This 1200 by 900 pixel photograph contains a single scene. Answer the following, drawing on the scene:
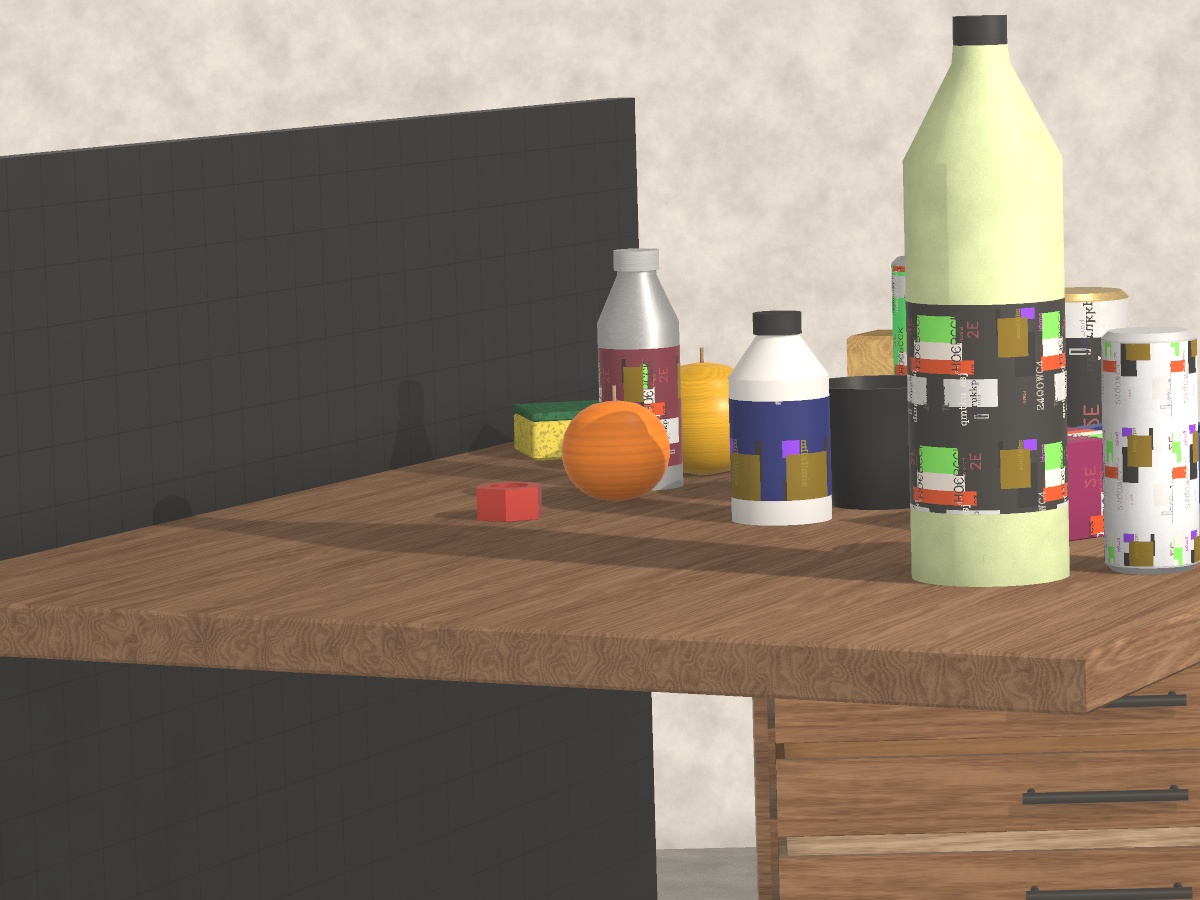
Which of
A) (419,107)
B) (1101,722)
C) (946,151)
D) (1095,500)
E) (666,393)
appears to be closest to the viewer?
(946,151)

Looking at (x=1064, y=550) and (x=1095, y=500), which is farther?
(x=1095, y=500)

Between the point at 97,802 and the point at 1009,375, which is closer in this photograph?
the point at 1009,375

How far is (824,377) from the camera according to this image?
9.148 feet

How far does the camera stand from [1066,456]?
251.8 cm

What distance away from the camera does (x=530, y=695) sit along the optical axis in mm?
3330

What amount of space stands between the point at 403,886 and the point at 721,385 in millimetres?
434

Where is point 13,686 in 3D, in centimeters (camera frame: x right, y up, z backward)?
(-35.3, -14.2, -273.9)

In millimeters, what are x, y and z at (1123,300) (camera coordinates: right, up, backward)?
(340, 97, -2959)

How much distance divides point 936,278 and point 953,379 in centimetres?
5.6

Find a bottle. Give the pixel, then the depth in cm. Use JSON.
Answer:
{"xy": [643, 349], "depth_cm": 296.7}

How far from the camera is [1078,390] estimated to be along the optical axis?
9.679 feet

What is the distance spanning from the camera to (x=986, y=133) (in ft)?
8.119

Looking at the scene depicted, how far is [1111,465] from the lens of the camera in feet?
8.287

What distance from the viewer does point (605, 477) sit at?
289.8 cm

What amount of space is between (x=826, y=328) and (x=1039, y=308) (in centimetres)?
309.4

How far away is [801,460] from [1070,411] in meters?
0.254

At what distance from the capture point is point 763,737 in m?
4.368
